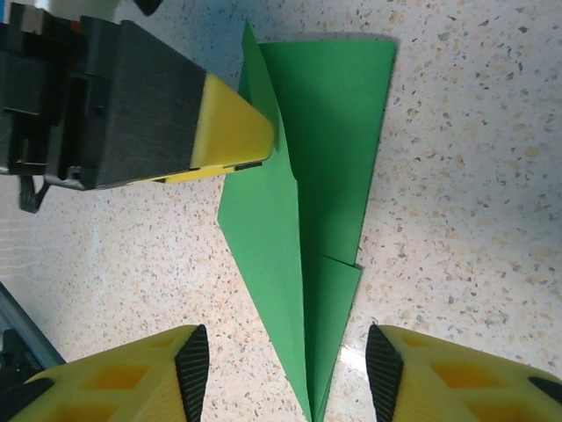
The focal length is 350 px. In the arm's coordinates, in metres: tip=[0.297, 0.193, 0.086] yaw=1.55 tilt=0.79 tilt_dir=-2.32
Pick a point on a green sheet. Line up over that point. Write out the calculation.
Green sheet: pixel (322, 118)
Spot straight below the gripper: (390, 295)
Error right in the picture ≈ -0.033 m
Error up in the picture ≈ 0.086 m
Picture right, in the arm's axes = (cos(yaw), sin(yaw)) = (cos(1.55), sin(1.55)) = (0.021, 1.000)
Picture up, in the arm's axes = (-sin(yaw), cos(yaw)) = (-1.000, 0.021)
Move = error right × picture right + error up × picture up = -0.033 × (0.021, 1.000) + 0.086 × (-1.000, 0.021) = (-0.087, -0.031) m
New position = tip + move = (0.297, 0.193) + (-0.087, -0.031) = (0.210, 0.162) m
Distance to move = √((-0.087)² + (-0.031)²) = 0.092 m
Lined up already (within 0.02 m)? 0.092 ≥ 0.02, so no
